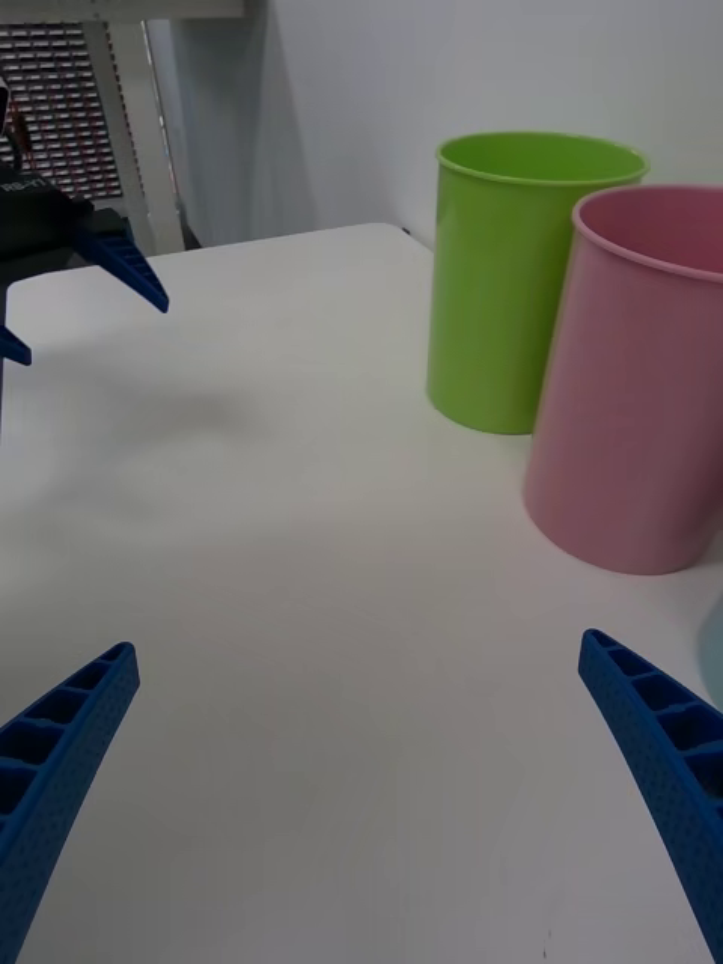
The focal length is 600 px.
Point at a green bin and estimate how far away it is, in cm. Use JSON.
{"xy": [518, 285], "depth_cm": 45.3}
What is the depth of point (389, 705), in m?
0.355
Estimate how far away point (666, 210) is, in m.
0.397
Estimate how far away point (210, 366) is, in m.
0.646
